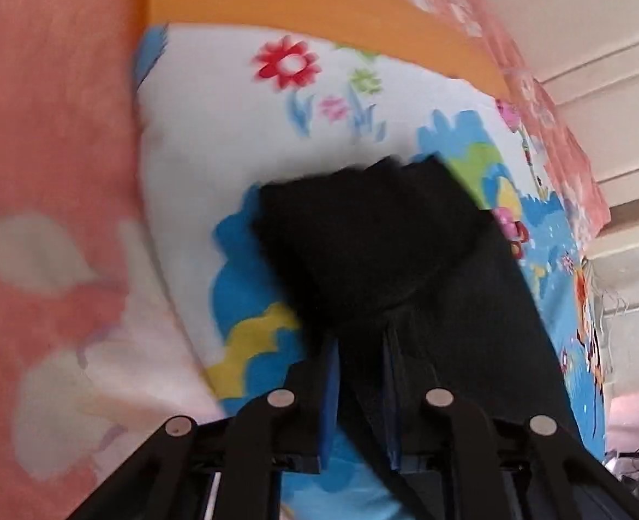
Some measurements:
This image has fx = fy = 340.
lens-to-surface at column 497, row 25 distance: 60.4 cm
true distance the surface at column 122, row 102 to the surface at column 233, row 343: 11.9 cm
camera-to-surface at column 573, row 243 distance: 48.4 cm
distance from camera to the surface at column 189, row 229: 13.4 cm
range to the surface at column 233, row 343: 13.3 cm
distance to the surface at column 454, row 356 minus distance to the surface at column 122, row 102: 3.0 cm
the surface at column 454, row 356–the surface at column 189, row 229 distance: 13.8 cm
